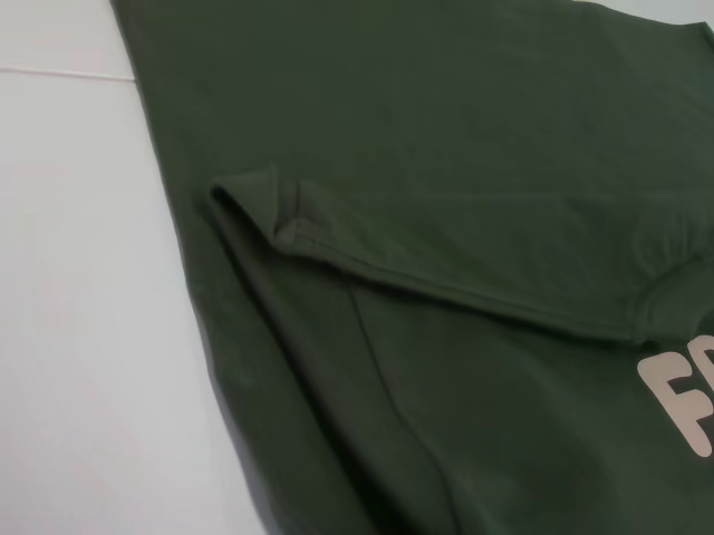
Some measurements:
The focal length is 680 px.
- camera range to pixel [337, 443]: 220 millimeters.
- camera range to pixel [609, 35]: 506 millimeters.
- depth to pixel [461, 252]: 294 millimeters.
- pixel [117, 198] vs pixel [95, 353] nearer: Pixel [95, 353].
- pixel [37, 244] camera range: 233 millimeters.
